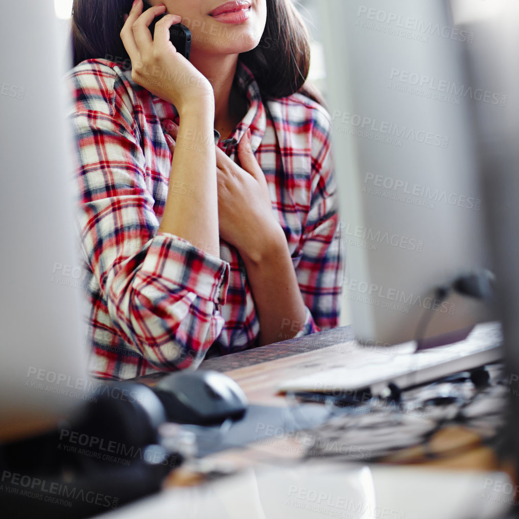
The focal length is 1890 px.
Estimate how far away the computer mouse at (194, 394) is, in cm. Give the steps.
Edge pixels: (158, 398), (247, 398)
Actual size ≈ 7.1 cm
Apparent size = 247 - 158 = 89 px
Distance = focal length × actual size / apparent size = 1890 × 7.1 / 89 = 150.8 cm
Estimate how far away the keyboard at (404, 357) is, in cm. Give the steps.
Edge pixels: (279, 393), (502, 342)
Actual size ≈ 19.3 cm
Apparent size = √((502 - 279)² + (393 - 342)²) = 229 px
Distance = focal length × actual size / apparent size = 1890 × 19.3 / 229 = 159.3 cm
